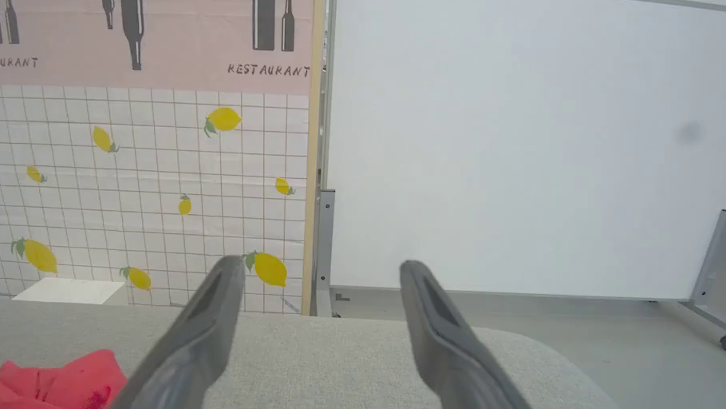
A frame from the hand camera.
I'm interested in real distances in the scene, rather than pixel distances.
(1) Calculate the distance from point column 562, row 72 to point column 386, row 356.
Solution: It comes to 0.944 m.
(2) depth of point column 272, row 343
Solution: Around 0.396 m.
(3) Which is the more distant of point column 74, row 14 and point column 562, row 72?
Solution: That's point column 562, row 72.
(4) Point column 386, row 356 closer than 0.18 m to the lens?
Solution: no
